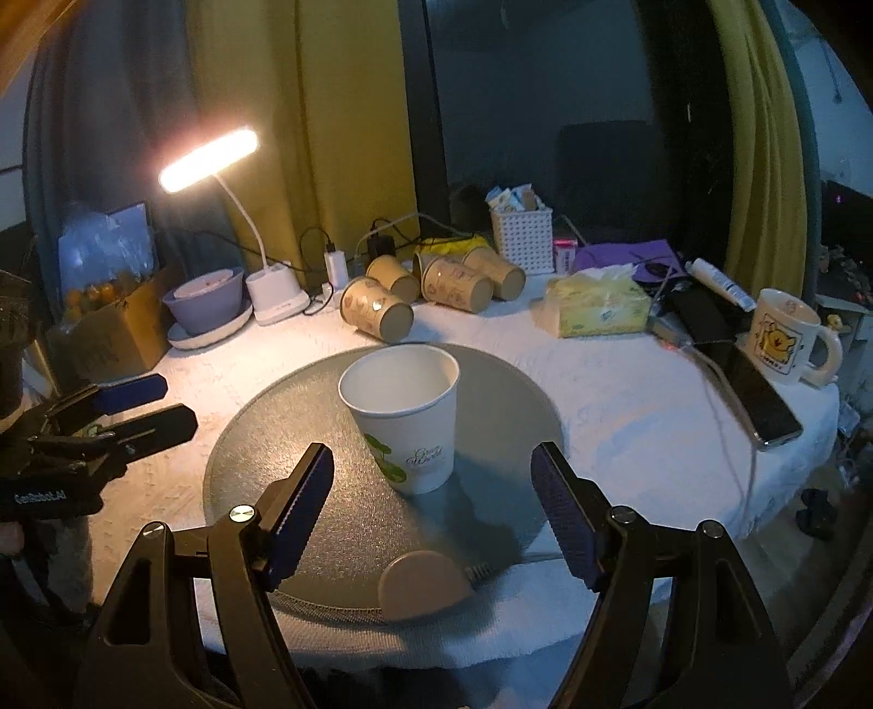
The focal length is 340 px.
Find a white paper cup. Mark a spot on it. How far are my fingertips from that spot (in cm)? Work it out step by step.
Where the fingertips would meet: pixel (433, 451), depth ~ 12.9 cm
White paper cup: pixel (398, 392), depth ~ 22.8 cm
Ahead = object depth - fingertip depth = 22.8 - 12.9 = 9.9 cm
Right of the fingertips ~ -2.3 cm
Down from the fingertips ~ -1.3 cm
Distance = sqrt(ahead**2 + right**2 + down**2) = sqrt(9.9**2 + (-2.3)**2 + (-1.3)**2) = 10.2 cm
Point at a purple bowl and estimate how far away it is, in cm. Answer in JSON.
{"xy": [204, 311], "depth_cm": 45.6}
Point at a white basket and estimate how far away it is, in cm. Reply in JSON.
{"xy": [522, 235], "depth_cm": 52.9}
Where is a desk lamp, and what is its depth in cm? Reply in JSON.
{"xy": [274, 289], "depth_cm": 54.0}
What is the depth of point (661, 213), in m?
0.834
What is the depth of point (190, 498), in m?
0.220
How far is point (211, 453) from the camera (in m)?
0.265
